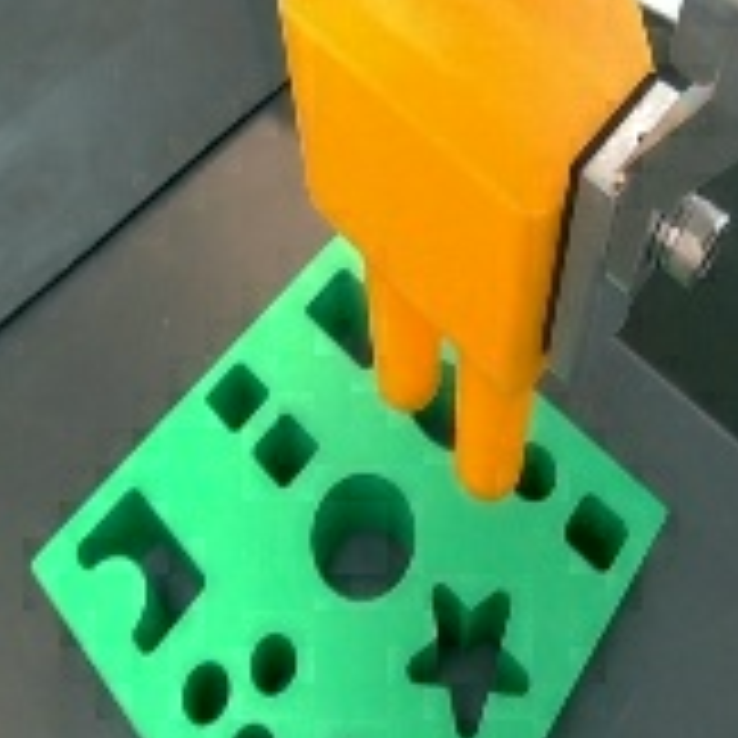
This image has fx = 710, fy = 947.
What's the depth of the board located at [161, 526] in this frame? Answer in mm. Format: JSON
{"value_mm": 384}
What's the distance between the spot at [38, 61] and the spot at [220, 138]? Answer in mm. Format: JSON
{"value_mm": 131}
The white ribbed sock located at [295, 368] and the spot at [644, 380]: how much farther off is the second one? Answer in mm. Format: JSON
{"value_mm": null}
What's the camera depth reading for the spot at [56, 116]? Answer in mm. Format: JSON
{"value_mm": 503}
